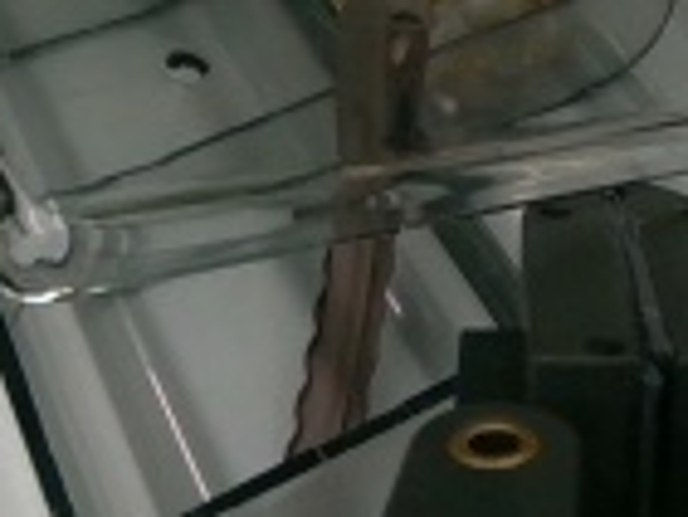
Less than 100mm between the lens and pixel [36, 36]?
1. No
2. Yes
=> 1.
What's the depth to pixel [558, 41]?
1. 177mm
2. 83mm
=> 1.
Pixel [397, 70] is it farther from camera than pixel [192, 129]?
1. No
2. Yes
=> 1.
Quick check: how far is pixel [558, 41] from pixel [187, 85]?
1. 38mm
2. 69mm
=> 2.
